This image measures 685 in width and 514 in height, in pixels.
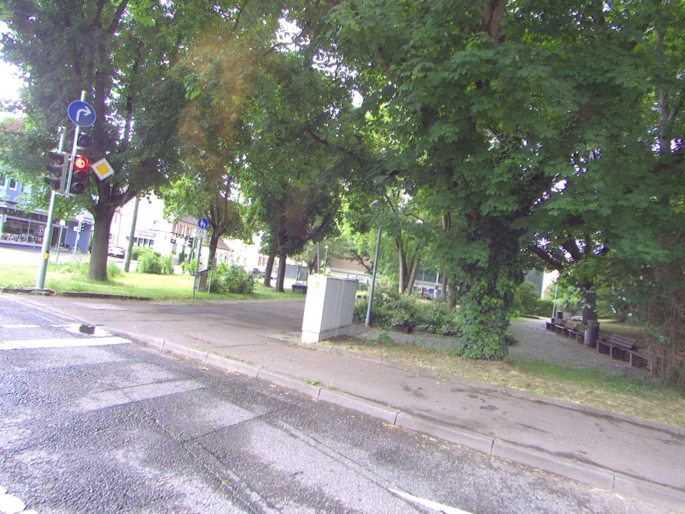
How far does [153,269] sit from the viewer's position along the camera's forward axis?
29927 millimetres

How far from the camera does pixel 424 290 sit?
60.3 m

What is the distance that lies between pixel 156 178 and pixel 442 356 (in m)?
11.4

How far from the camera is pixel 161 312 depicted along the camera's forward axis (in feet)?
36.0

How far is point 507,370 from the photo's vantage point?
25.5ft

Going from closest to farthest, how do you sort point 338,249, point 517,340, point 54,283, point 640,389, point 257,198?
point 640,389 → point 54,283 → point 517,340 → point 257,198 → point 338,249

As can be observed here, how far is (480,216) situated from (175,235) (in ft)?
191

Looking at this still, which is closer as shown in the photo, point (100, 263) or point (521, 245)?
point (521, 245)

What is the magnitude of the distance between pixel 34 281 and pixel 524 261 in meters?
13.5

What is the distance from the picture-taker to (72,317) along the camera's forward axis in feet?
26.8

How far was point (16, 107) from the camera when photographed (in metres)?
14.6

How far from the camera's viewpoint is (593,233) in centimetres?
630

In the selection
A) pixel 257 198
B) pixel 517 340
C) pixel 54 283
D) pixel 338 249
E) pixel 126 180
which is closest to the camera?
pixel 54 283

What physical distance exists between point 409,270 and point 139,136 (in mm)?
33904

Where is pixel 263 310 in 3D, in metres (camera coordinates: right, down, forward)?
(-2.81, 1.85, 15.01)

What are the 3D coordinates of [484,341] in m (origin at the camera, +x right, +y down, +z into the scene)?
(2.84, 1.63, 8.39)

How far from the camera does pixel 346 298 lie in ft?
31.8

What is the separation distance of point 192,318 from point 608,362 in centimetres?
1240

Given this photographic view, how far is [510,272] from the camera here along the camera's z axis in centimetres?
819

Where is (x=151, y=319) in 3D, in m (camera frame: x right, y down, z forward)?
(-4.17, 1.32, 9.23)

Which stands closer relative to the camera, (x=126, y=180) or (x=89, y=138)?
(x=89, y=138)

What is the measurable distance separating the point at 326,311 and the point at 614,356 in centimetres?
1149

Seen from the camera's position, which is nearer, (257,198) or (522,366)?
(522,366)
